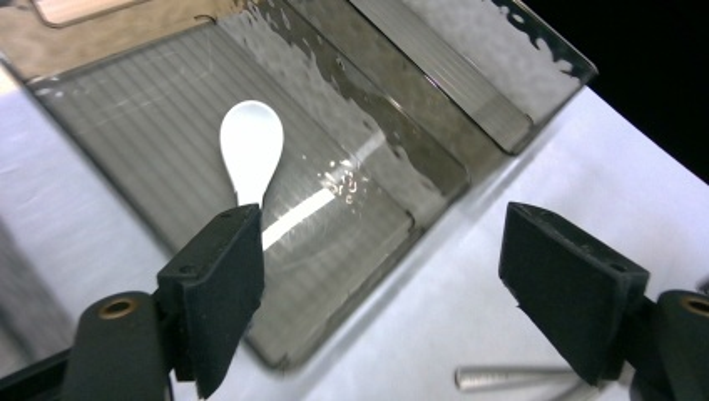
1. how far is it the spot at 562,172 to the spot at 505,102
Use millimeters.
89 millimeters.
2. Would you say the spot at 333,274 sits under 100 millimeters away from the camera?
No.
3. What's the camera's distance to the spot at 132,86 (millimeters)?
266 millimeters.
4. The spot at 132,86 is how far from the spoon at 253,151 (millimeters)?
107 millimeters.
5. Give me the range from the camera to the spoon at 253,151. Use millimeters.
252 millimeters.
6. I need to know which is nearer the camera, the spot at 363,291 or the spot at 612,146.
The spot at 363,291.
7. How much is the distance from the spot at 363,291 to the spot at 333,274 (millimeters)?
24 millimeters.
8. Is the gap between the camera and the spot at 562,172 smaller than 500 millimeters?
Yes.
